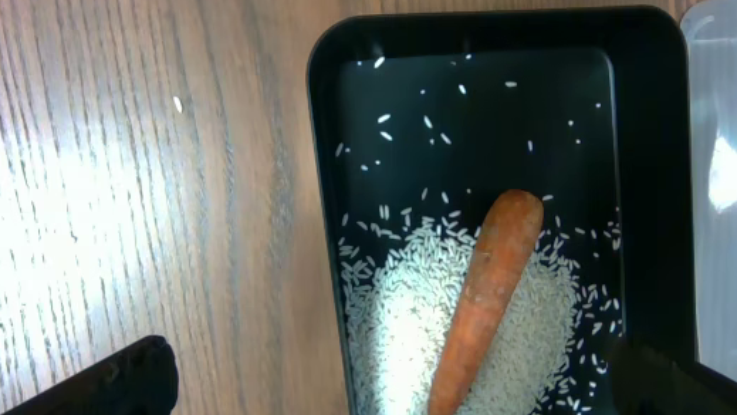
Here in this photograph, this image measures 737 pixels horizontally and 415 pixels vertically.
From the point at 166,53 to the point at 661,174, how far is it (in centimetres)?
25.3

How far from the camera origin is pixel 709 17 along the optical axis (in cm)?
24.5

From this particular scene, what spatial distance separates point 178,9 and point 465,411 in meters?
0.25

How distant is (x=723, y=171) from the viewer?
0.821 feet

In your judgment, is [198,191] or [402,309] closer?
[198,191]

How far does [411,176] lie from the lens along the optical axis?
0.23m

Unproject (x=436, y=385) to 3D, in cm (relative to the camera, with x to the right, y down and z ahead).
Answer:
(3.6, 9.3, 24.0)

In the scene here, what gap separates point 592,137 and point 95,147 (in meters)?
0.25

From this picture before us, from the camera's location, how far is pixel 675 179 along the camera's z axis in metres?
0.23

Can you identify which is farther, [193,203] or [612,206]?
[612,206]

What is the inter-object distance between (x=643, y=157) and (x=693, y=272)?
0.214 ft

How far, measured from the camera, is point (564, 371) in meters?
0.27

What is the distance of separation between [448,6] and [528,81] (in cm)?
5.8

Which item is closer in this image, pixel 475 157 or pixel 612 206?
pixel 475 157

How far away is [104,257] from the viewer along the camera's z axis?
0.694 feet

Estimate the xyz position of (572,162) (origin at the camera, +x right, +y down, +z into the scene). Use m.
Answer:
(0.115, -0.025, 0.253)

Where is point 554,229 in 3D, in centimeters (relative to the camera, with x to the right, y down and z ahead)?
(10.5, 1.2, 25.5)

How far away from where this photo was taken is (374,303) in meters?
0.24

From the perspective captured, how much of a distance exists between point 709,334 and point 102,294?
34.6 cm

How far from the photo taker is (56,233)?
0.21 meters

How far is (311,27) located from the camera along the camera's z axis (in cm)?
21.9
